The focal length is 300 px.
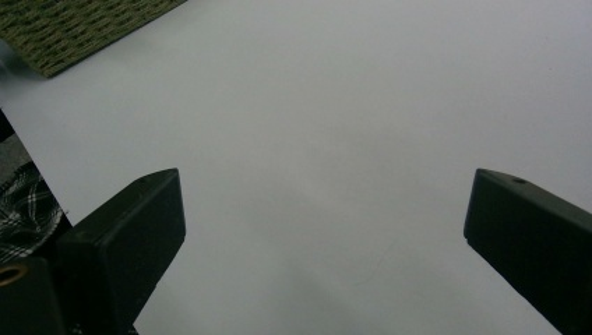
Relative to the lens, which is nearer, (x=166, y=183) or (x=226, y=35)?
(x=166, y=183)

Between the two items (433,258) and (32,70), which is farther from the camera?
(32,70)

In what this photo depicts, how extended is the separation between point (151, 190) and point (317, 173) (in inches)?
6.53

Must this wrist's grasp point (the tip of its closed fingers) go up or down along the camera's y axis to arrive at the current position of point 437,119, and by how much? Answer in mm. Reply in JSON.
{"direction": "up", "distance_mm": 46}

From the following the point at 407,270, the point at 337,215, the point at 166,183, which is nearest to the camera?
the point at 166,183

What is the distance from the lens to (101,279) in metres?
0.059

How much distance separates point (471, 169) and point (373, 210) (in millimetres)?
79

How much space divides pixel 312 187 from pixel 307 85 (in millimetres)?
114

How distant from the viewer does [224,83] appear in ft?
1.025

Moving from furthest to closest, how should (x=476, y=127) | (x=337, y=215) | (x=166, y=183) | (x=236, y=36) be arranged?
1. (x=236, y=36)
2. (x=476, y=127)
3. (x=337, y=215)
4. (x=166, y=183)

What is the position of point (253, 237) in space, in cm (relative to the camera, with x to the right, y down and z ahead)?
(-2.9, 4.9, 21.2)

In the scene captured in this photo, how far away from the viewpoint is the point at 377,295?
18.1cm

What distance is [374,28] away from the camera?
33.3cm

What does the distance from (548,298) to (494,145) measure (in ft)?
0.626

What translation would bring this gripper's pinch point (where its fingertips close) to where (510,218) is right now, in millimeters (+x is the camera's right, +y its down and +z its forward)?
(47, 7, -34)

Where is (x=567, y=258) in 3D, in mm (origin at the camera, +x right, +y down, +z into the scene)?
(59, 20, 65)

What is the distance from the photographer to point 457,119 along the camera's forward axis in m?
0.248

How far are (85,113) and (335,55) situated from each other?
26.6cm

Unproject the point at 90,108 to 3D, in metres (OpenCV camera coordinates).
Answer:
(-0.215, -0.062, 0.315)

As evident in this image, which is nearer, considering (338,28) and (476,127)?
(476,127)

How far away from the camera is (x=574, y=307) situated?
0.064 meters

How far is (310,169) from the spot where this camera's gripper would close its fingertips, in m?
0.126

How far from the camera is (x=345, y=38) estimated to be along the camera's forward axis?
1.080 feet

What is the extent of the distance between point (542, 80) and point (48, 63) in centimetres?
50.5

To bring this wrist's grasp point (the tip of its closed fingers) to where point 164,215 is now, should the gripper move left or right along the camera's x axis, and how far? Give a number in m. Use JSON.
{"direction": "left", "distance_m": 0.044}

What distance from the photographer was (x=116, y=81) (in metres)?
0.337

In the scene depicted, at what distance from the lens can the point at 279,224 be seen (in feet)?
0.706
